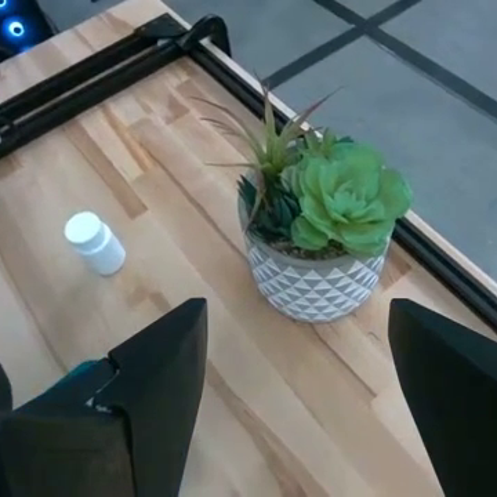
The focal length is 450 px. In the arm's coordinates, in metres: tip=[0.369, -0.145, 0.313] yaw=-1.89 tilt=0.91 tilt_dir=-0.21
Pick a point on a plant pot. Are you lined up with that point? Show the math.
Plant pot: pixel (315, 290)
Spot straight below the gripper: (327, 463)
Error right in the picture ≈ -0.001 m
Error up in the picture ≈ 0.122 m
Picture right, in the arm's axes = (cos(yaw), sin(yaw)) = (cos(-1.89), sin(-1.89)) = (-0.314, -0.949)
Picture up, in the arm's axes = (-sin(yaw), cos(yaw)) = (0.949, -0.314)
Move = error right · picture right + error up · picture up = -0.001 · (-0.314, -0.949) + 0.122 · (0.949, -0.314) = (0.116, -0.037) m
Target = tip + move = (0.369, -0.145) + (0.116, -0.037) = (0.485, -0.182) m
Length of the move = √(0.116² + (-0.037)²) = 0.122 m
Lined up (within 0.02 m)? 0.122 ≥ 0.02, so no
